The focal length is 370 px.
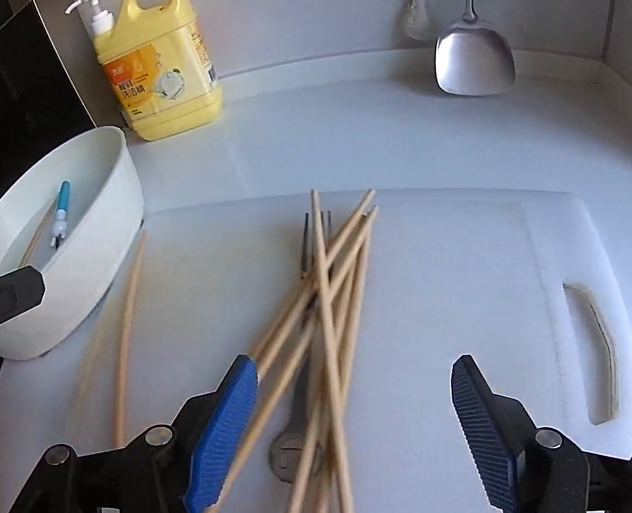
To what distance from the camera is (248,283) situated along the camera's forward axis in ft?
0.835

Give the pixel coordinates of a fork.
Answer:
(306,253)

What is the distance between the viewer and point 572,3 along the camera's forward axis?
31.3cm

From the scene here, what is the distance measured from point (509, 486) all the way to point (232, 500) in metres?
0.159

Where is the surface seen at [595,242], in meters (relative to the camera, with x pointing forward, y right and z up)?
(0.211, 0.199, 0.014)

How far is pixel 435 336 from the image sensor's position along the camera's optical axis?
0.199 m

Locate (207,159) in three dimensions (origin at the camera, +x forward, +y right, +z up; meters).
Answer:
(0.401, -0.125, 0.111)

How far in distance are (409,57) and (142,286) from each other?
41.1 cm

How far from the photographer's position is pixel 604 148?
289 mm

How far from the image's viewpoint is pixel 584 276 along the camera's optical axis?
0.647 feet

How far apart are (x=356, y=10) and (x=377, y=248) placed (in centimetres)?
34.2

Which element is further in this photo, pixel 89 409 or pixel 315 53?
pixel 315 53

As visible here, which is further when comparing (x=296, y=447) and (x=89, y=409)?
(x=89, y=409)

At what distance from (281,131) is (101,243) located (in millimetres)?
229

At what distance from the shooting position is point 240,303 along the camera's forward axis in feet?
0.801

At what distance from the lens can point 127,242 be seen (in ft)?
1.031

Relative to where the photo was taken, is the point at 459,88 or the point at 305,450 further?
the point at 459,88

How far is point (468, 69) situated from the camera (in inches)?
13.98
